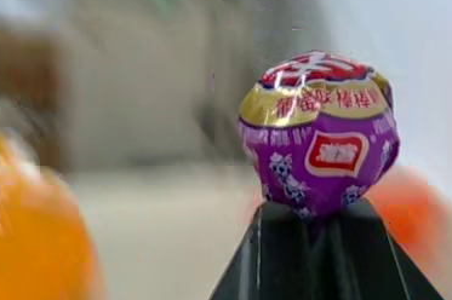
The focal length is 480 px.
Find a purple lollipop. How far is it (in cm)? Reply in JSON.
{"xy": [320, 133], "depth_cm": 7.6}
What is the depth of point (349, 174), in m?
0.08
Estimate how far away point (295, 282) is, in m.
0.07
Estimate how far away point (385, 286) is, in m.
0.07
